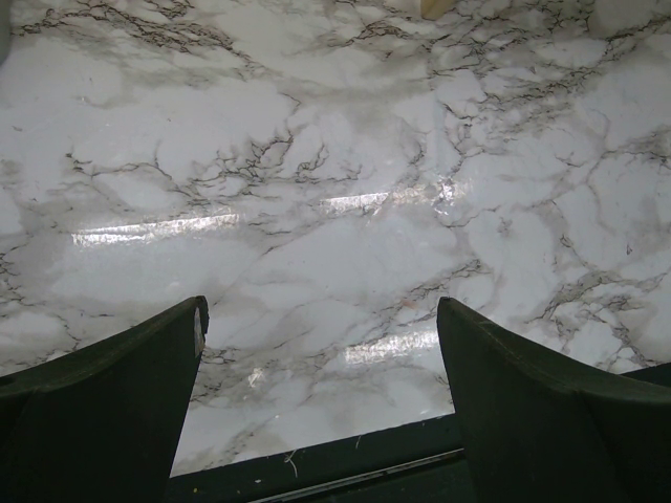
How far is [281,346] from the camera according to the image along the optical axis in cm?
29.3

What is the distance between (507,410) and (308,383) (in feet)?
0.738

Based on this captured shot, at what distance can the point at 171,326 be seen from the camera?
0.119m

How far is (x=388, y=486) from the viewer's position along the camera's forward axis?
31.0 centimetres

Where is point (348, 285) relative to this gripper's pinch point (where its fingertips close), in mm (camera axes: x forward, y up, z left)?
(157, -3, -14)

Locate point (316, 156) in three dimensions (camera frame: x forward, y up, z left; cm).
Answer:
(30.4, 7.4, 1.6)

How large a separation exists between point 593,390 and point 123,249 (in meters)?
0.276

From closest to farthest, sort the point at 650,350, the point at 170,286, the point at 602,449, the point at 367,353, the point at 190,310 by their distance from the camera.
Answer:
the point at 602,449 → the point at 190,310 → the point at 170,286 → the point at 367,353 → the point at 650,350

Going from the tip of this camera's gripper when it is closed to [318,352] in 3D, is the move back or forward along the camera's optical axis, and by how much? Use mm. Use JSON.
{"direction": "forward", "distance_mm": 150}

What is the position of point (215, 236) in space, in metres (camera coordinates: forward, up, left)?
(0.285, 0.014, 0.085)

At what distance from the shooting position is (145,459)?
4.07 inches

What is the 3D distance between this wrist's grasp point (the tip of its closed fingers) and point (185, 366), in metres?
0.049

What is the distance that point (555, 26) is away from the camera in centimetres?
35.9

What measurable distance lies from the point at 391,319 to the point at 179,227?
0.167 m

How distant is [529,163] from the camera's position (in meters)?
0.348

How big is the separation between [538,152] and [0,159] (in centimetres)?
39.7

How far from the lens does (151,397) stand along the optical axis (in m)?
0.106

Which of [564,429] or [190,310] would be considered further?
[190,310]

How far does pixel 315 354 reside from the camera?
0.299 m

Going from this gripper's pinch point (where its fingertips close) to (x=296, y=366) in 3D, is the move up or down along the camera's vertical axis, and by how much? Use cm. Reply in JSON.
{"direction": "down", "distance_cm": 6.0}

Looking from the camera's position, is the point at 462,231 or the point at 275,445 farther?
the point at 462,231

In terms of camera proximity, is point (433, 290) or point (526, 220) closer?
point (433, 290)

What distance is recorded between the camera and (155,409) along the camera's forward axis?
10.9 centimetres

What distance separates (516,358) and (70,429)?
9.0 cm

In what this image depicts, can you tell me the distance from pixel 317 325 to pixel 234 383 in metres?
0.070

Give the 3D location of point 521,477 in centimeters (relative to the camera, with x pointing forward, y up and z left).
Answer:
(8.2, -4.5, -3.7)

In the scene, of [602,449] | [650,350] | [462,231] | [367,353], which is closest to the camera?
[602,449]
